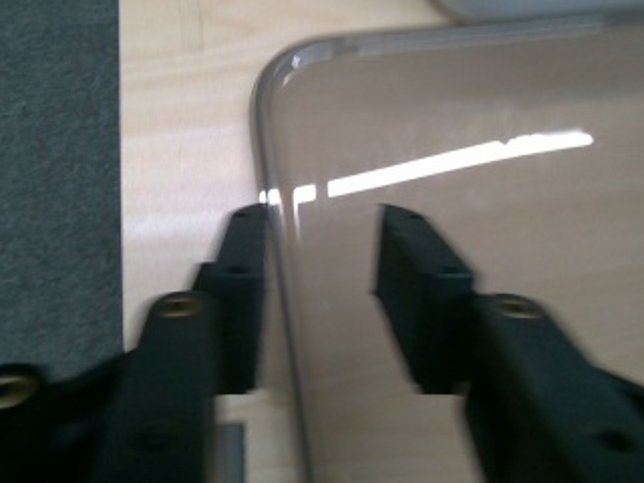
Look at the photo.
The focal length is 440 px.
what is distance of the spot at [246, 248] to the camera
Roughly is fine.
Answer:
9 cm.
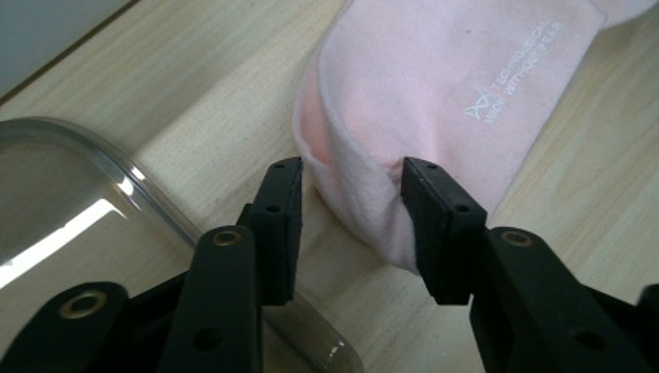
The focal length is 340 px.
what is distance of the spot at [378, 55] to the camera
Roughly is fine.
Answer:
11 cm.
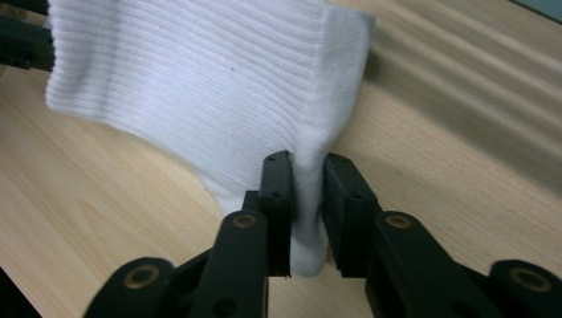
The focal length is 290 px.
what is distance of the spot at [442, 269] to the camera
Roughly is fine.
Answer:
5 cm.
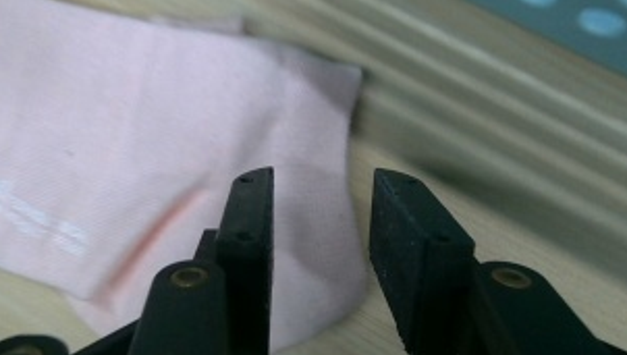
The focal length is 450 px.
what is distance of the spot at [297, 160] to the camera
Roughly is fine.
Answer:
13 cm.
